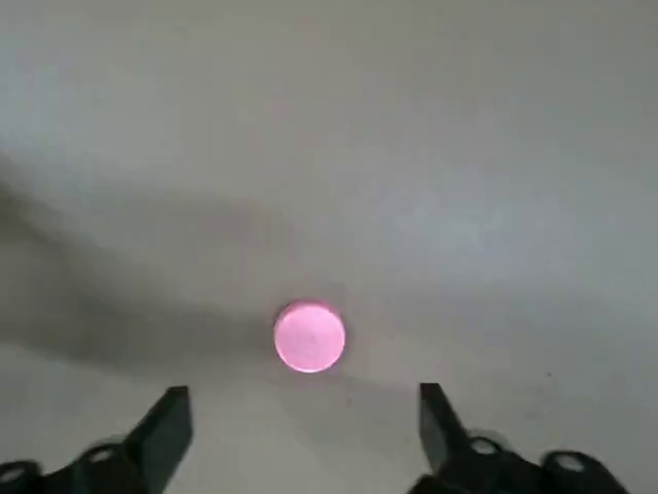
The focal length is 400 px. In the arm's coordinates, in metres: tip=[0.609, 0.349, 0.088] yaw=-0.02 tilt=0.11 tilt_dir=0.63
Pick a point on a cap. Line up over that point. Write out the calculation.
Cap: at (309, 333)
Where the gripper would land: (304, 337)
Offset right in the picture ≈ 0.003 m
Offset up in the picture ≈ 0.002 m
Picture right, in the arm's axes = (cos(yaw), sin(yaw)) = (cos(-0.02), sin(-0.02)) = (1.000, -0.020)
Picture up, in the arm's axes = (-sin(yaw), cos(yaw)) = (0.020, 1.000)
Move = offset right × picture right + offset up × picture up = 0.003 × (1.000, -0.020) + 0.002 × (0.020, 1.000) = (0.003, 0.002) m
New position = tip + move = (0.609, 0.349) + (0.003, 0.002) = (0.612, 0.351) m
Distance to move = √(0.003² + 0.002²) = 0.004 m
Lined up already (within 0.02 m)? 0.004 < 0.02, so yes
